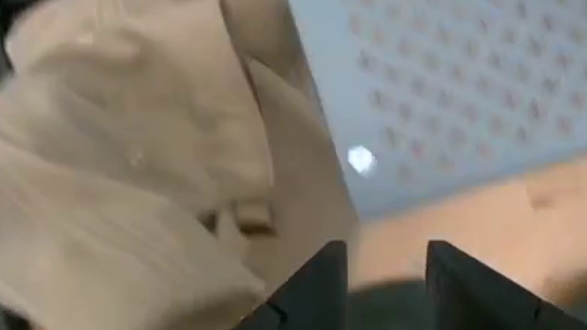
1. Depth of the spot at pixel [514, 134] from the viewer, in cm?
~17.8 centimeters
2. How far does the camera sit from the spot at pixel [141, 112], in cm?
~25.1 centimeters
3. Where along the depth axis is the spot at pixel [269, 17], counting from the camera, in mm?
~286 millimeters
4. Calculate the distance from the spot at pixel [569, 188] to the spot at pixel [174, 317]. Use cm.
~25.8 centimeters
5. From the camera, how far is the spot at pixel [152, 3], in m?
~0.262 meters
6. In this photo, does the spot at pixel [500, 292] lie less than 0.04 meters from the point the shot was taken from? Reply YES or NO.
NO
